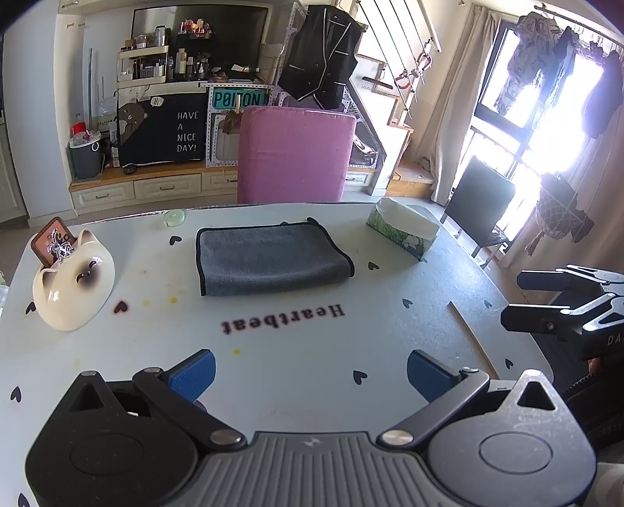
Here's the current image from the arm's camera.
Depth of the small green round lid from the viewer? roughly 23.6 inches
Can you see a white table? Return a boolean. true
Find a pink chair. Give the pixel, then the depth in inches. (294, 156), 66.6 inches
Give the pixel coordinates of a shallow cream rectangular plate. There isn't a shallow cream rectangular plate in this view.
